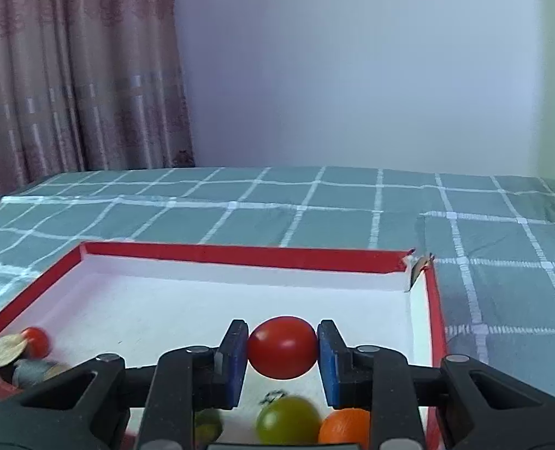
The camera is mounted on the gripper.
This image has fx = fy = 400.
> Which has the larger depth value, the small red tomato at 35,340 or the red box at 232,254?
the red box
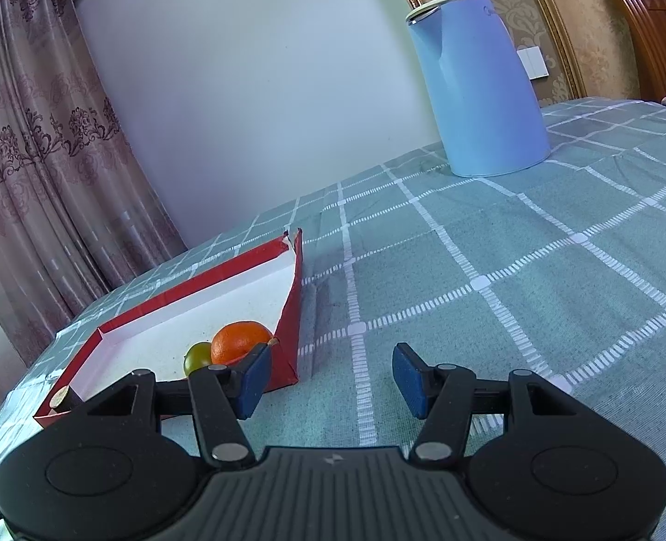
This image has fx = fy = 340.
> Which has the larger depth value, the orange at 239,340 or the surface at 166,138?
the surface at 166,138
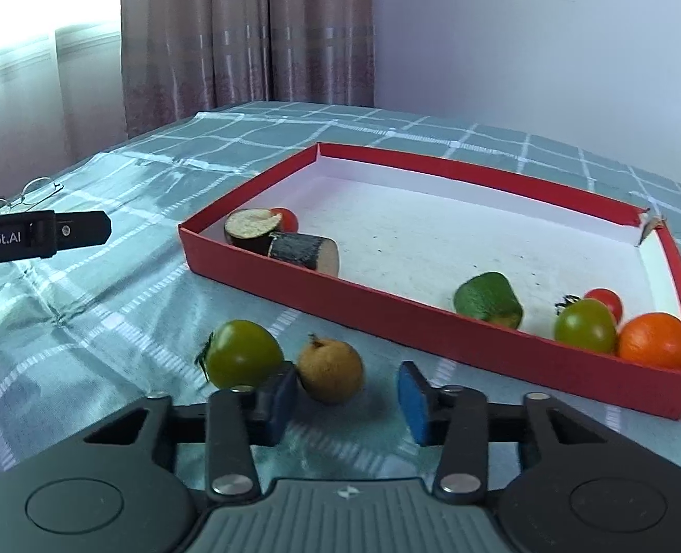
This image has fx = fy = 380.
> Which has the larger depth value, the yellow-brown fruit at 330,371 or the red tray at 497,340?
the red tray
